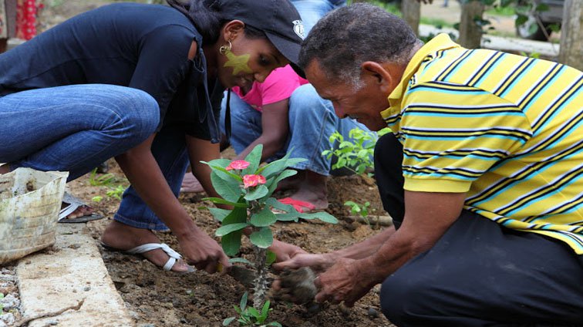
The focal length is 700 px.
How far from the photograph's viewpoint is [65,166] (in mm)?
2760

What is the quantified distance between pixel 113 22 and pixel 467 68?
142 centimetres

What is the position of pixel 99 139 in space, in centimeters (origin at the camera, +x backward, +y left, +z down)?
(-268, 74, -9)

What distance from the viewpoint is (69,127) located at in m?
2.71

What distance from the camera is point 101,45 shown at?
2752 mm

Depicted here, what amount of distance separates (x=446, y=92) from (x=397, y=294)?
0.63m

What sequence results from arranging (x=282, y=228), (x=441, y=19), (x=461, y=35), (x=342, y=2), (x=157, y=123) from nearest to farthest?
(x=157, y=123) < (x=282, y=228) < (x=342, y=2) < (x=461, y=35) < (x=441, y=19)

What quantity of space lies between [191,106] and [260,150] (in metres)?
0.52

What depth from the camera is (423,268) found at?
215 centimetres

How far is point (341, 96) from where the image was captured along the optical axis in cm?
225

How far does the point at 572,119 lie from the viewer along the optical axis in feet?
6.76

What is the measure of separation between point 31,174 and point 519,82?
1.84m

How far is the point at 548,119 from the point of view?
2039 millimetres

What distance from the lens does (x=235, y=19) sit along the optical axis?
2.71 m

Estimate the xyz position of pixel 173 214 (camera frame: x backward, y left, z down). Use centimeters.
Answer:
(-273, 46, 20)

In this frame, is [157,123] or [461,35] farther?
[461,35]

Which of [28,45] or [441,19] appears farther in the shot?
[441,19]

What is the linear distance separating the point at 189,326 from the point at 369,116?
3.28 feet

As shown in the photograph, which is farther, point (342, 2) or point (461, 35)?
point (461, 35)

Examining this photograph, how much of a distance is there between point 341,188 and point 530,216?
231 centimetres

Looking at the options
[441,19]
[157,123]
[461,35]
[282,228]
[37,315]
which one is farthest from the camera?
[441,19]

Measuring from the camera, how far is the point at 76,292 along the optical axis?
239 centimetres

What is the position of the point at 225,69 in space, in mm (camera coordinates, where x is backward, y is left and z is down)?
(-2812, 264, -379)
